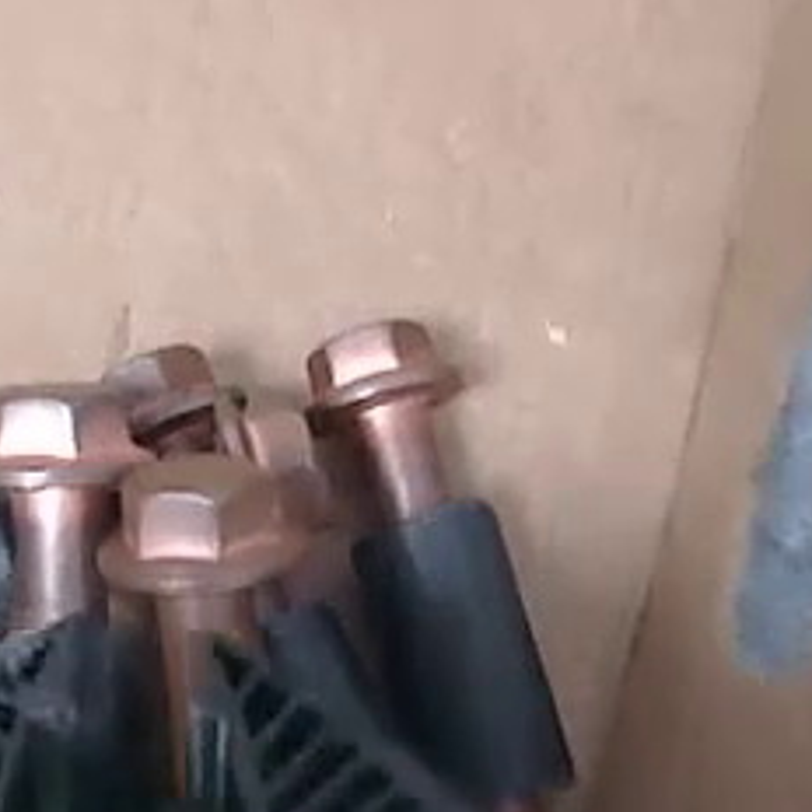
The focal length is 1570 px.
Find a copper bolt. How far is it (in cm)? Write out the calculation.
Location: (379, 372)
Opposite edges: (338, 336), (444, 472)
Size in pixels = √((444 - 338)² + (472 - 336)²) = 172 px
Actual size ≈ 2.1 cm
Depth = focal length · actual size / size in pixels = 1570 · 2.1 / 172 = 19.2 cm
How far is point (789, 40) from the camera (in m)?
0.221
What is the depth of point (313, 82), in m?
0.215
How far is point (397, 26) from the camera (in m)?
0.219
